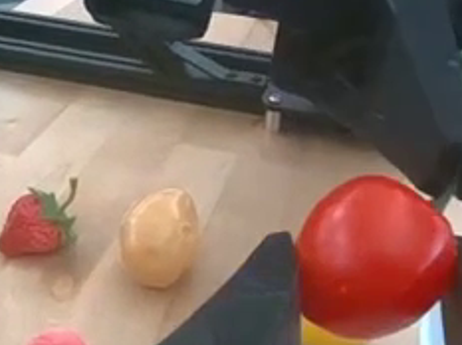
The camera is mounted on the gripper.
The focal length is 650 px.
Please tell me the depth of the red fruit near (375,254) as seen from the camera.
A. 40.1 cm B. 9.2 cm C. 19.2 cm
B.
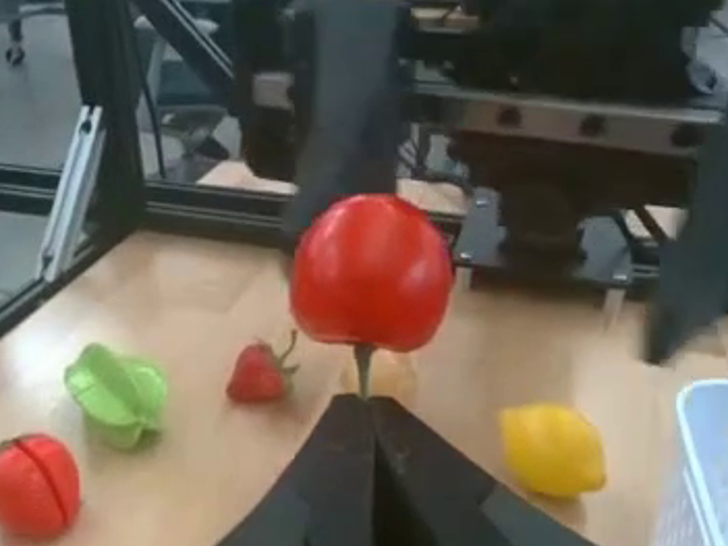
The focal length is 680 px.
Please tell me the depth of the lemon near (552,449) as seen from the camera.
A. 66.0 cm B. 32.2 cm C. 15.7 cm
B.
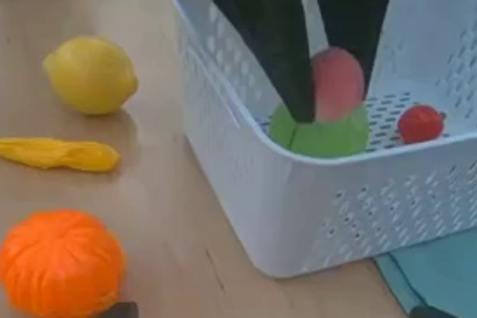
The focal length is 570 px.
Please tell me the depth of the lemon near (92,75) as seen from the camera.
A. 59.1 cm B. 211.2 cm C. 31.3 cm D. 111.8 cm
C.
